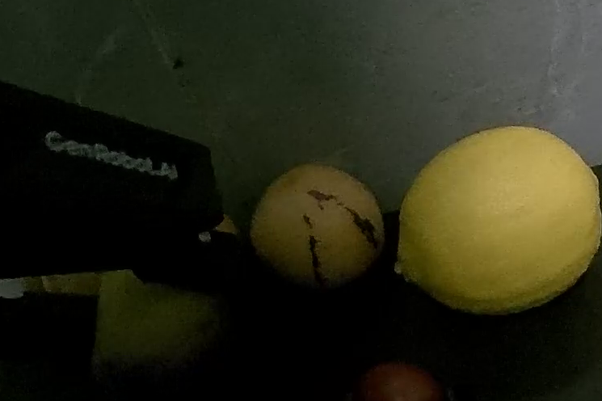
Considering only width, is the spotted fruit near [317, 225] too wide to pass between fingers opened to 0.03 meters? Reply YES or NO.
YES.
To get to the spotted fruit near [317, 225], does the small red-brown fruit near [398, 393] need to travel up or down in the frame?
Up.
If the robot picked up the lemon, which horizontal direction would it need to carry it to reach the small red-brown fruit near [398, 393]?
Left.
